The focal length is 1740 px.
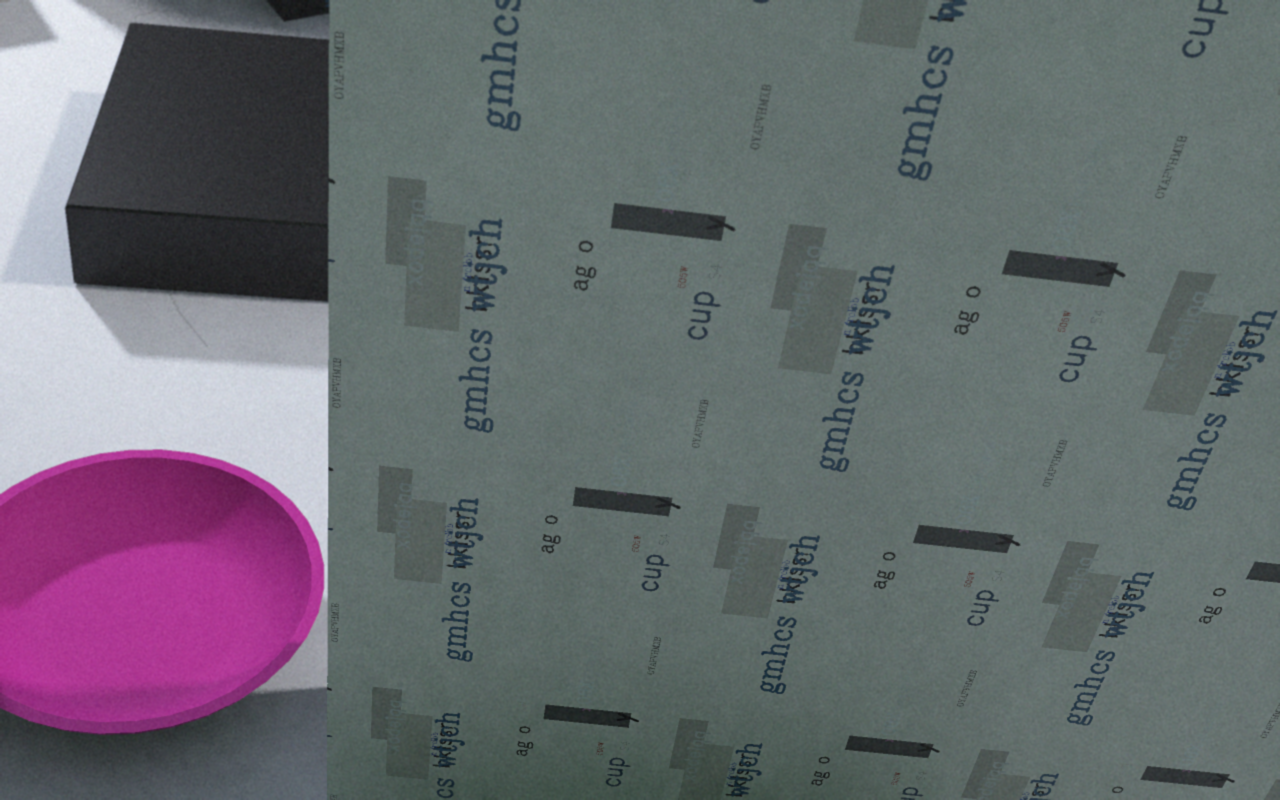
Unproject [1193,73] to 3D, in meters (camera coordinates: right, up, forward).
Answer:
(0.074, 0.044, 0.234)

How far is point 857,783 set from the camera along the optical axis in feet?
1.123

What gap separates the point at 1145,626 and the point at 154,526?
0.800 ft

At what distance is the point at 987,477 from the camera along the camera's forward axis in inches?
11.25

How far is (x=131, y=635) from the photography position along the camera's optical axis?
40.8cm

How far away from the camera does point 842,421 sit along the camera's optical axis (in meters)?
0.278

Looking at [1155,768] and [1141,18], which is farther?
[1155,768]

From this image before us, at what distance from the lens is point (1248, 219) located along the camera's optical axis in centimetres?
25.0

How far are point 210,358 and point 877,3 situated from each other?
11.91 inches

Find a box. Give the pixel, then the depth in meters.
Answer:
[207,167], 0.506 meters

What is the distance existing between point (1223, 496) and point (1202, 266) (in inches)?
1.93

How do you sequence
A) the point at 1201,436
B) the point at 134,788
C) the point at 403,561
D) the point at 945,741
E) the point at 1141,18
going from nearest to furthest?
the point at 1141,18 < the point at 1201,436 < the point at 403,561 < the point at 945,741 < the point at 134,788

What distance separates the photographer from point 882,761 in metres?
0.337

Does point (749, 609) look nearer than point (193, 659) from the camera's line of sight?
Yes

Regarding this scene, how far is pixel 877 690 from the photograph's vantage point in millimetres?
323

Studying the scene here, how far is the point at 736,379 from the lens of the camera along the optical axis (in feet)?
0.896

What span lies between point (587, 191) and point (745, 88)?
28 mm

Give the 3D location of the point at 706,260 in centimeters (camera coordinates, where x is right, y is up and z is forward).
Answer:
(1.0, 2.1, 25.8)
